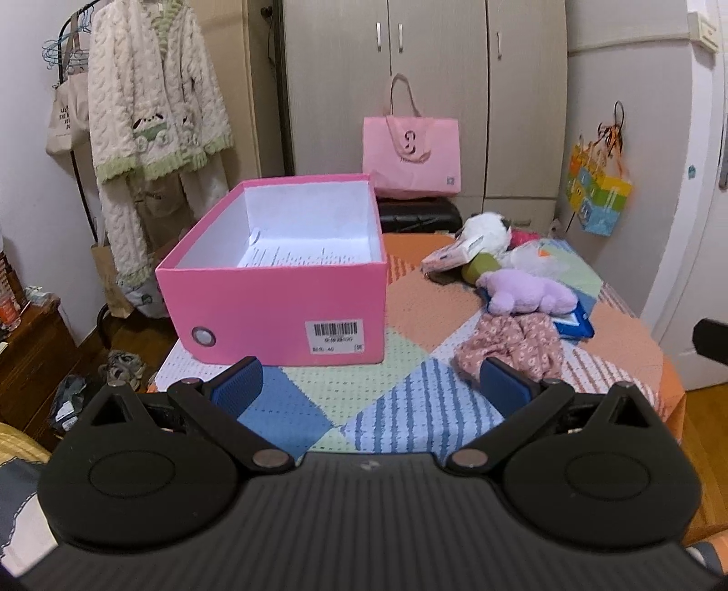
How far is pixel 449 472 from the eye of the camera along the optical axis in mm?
57

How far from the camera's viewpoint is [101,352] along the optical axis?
1212 mm

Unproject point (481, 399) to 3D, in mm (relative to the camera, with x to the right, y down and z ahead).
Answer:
(100, 105, 275)

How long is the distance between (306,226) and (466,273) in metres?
0.26

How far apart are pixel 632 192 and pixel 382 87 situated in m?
0.87

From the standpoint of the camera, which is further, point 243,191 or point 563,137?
point 563,137

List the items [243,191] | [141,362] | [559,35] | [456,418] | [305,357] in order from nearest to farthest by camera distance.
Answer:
[456,418] → [305,357] → [243,191] → [559,35] → [141,362]

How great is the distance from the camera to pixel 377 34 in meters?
0.92

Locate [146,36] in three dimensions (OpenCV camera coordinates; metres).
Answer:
(-0.650, -0.721, 0.637)

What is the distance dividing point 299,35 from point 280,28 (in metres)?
0.11

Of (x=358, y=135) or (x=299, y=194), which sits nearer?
(x=299, y=194)

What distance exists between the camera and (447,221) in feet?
3.41

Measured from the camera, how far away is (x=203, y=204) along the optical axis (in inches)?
47.19

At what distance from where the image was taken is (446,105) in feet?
3.44

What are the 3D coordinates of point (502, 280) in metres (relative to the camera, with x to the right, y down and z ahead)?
(0.142, 0.000, 0.338)

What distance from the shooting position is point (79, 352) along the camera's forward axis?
109.2 centimetres

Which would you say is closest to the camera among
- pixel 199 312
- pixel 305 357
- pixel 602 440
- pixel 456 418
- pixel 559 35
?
pixel 602 440

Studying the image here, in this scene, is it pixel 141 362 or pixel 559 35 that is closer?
pixel 559 35

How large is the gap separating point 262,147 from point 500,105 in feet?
3.04

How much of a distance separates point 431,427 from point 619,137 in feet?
3.43

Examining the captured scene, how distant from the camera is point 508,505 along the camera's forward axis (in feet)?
0.15

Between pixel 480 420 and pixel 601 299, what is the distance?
11.19 inches

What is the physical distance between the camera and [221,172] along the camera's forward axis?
121.0 centimetres
